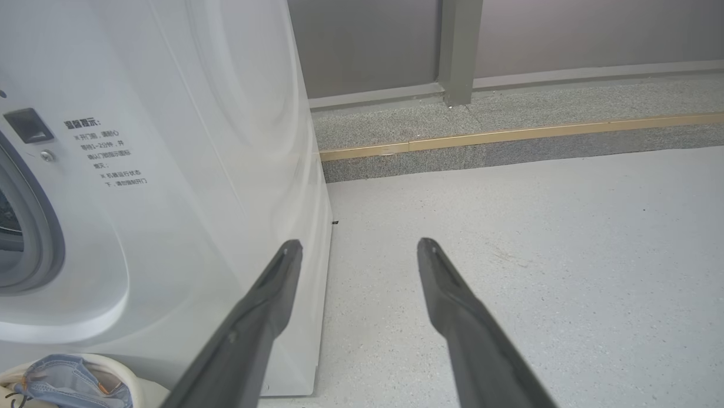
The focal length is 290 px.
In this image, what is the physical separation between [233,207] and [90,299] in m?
0.22

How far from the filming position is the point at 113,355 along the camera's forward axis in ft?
1.14

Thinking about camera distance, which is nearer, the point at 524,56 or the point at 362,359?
the point at 362,359

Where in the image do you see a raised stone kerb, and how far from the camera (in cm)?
(514, 135), 88.3 cm

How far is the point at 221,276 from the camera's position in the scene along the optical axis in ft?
0.83

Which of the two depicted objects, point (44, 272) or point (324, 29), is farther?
point (324, 29)

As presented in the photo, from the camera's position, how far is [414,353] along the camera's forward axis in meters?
0.51

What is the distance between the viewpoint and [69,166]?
0.20 m

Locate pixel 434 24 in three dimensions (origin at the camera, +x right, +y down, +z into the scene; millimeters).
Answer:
(250, -624, 1003)

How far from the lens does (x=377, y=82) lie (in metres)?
1.11

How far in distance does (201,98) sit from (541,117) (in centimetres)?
100.3

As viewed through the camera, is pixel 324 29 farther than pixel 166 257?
Yes

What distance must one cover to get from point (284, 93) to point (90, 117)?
0.30m

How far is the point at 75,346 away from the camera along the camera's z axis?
34.1 centimetres

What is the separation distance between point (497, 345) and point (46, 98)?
0.821 ft

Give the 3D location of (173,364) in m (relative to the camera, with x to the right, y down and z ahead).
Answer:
(-0.240, 0.204, 0.360)

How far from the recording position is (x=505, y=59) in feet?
3.48

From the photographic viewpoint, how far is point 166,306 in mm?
281
